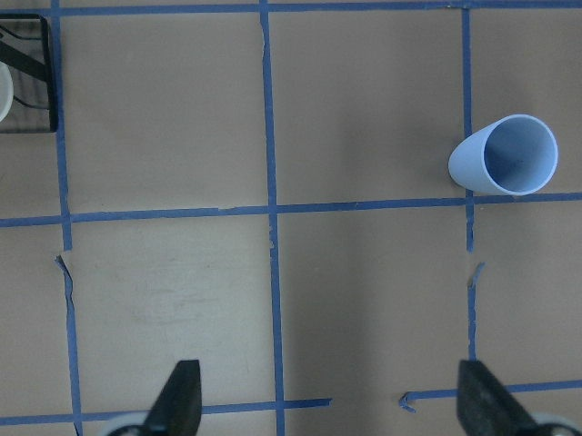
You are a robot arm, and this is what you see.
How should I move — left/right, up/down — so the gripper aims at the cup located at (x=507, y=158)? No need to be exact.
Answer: Shift it 230 mm right and 90 mm up.
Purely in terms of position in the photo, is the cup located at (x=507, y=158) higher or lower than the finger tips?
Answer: The cup located at (x=507, y=158) is higher in the photo.
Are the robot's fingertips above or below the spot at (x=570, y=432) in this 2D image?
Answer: In the 2D image, the robot's fingertips are above the spot at (x=570, y=432).
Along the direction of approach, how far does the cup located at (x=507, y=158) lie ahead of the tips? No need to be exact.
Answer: Estimated 335 mm.
